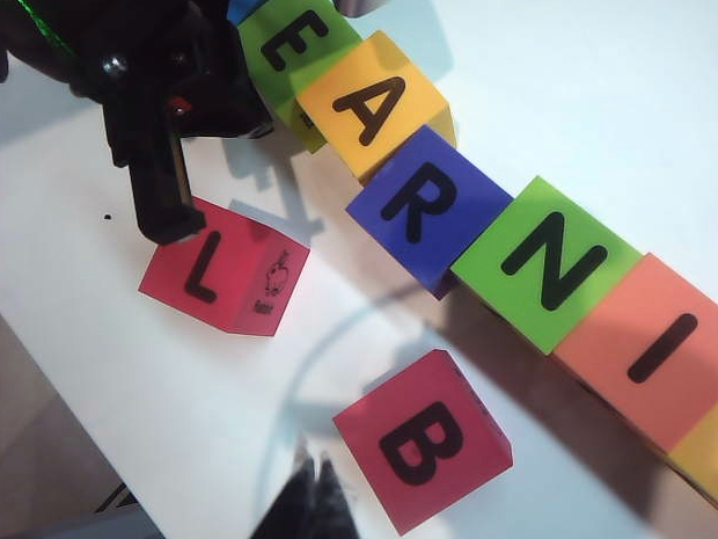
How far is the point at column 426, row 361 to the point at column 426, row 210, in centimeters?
Approx. 6.1 centimeters.
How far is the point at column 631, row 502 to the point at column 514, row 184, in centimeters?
Approx. 15.1 centimeters.
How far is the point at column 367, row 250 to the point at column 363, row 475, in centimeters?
Approx. 11.1 centimeters.
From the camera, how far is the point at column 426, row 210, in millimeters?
Approx. 216 millimeters.
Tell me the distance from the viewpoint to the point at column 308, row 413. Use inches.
Approx. 10.5 inches.
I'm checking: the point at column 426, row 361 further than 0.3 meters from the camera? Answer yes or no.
No.
